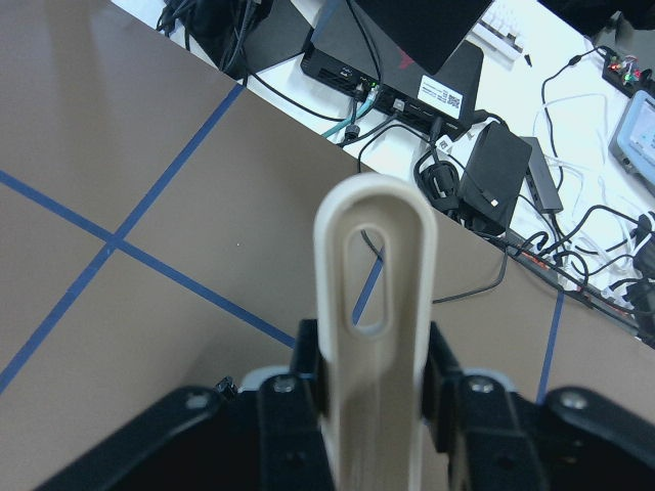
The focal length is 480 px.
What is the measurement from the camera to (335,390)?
140mm

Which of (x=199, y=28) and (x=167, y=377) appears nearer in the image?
(x=167, y=377)

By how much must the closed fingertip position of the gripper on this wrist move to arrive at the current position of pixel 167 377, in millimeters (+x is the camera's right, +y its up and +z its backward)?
(-157, -78, -253)

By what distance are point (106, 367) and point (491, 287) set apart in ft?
1.393

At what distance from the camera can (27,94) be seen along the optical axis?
18.00 inches

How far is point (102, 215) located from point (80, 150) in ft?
0.232

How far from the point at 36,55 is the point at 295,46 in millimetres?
327

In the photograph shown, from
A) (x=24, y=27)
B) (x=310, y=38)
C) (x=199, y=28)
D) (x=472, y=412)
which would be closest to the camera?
(x=472, y=412)

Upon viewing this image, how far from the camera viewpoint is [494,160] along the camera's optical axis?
29.17 inches

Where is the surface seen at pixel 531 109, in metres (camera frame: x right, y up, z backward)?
(0.358, 0.244, -0.876)

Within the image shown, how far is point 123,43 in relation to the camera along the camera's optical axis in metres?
0.515

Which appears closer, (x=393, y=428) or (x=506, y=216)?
(x=393, y=428)

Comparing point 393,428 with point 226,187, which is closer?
point 393,428

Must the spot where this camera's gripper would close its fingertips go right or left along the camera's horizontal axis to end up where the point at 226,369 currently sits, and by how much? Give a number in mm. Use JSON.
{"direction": "left", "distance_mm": 110}

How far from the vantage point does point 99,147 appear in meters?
0.464

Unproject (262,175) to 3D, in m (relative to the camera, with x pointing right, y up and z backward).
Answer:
(-0.079, 0.073, -0.518)

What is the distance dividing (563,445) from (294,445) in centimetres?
5.8

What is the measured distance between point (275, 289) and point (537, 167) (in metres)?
0.537

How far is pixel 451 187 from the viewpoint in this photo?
680mm

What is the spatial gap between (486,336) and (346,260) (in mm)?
452

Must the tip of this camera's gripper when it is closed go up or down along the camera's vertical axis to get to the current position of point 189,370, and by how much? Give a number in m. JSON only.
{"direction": "down", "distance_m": 0.074}

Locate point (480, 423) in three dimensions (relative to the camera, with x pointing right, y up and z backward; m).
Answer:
(0.027, -0.034, -0.090)

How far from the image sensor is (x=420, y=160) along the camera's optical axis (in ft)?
2.274

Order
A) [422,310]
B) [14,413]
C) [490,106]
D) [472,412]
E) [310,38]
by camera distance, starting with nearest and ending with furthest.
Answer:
[472,412]
[422,310]
[14,413]
[310,38]
[490,106]

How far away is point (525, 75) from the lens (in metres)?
0.909

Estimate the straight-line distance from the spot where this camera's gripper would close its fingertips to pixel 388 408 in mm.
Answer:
19

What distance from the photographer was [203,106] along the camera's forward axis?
20.60 inches
